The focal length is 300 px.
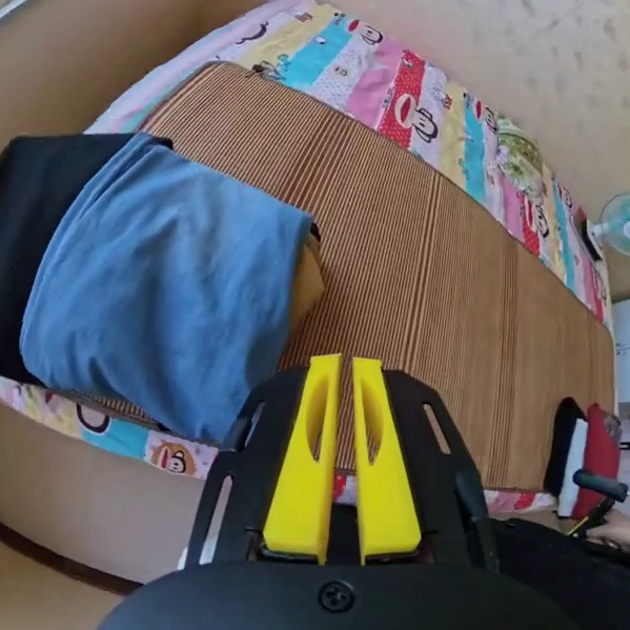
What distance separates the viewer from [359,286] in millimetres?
585

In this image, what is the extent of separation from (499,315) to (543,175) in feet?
3.279

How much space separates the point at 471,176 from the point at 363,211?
20.24 inches

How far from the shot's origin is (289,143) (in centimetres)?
61.0

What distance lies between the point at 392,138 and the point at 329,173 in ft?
0.917

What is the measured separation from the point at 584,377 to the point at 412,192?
0.980 metres

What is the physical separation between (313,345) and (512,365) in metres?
0.574

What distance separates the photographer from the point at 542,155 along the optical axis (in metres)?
1.138

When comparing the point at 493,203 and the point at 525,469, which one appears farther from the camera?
the point at 493,203

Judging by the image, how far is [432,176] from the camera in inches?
29.86

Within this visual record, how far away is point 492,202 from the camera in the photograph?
2.846 feet

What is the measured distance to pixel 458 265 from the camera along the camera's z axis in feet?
2.300

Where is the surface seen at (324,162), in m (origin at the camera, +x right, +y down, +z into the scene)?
(0.014, -0.342, 0.629)

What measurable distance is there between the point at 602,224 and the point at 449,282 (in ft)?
4.453

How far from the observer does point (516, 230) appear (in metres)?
0.884

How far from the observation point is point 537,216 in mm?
988

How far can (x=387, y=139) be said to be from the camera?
28.61 inches

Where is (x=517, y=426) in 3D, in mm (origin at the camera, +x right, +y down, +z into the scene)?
(550, 288, 646)

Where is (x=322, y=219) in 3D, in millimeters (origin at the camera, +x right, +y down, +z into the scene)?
(12, -193, 590)

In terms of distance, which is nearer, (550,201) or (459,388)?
(459,388)
